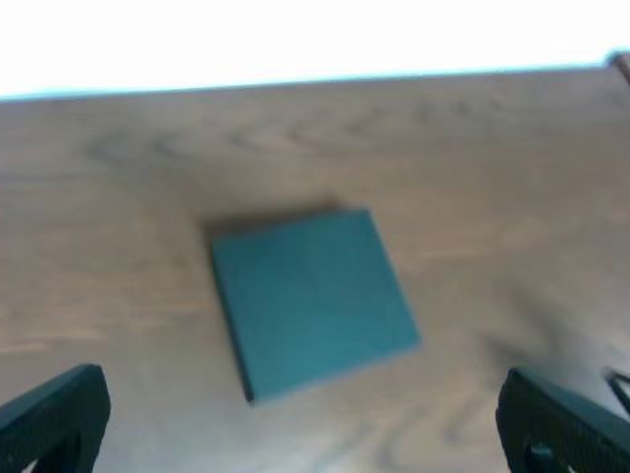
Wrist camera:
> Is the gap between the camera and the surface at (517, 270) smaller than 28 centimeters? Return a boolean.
False
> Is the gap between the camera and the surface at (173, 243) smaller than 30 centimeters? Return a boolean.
False
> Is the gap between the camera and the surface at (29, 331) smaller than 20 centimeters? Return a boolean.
False
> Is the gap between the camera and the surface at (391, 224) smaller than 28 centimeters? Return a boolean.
False
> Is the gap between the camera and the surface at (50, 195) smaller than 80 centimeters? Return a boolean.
True
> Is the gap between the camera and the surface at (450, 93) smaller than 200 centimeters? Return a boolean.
True
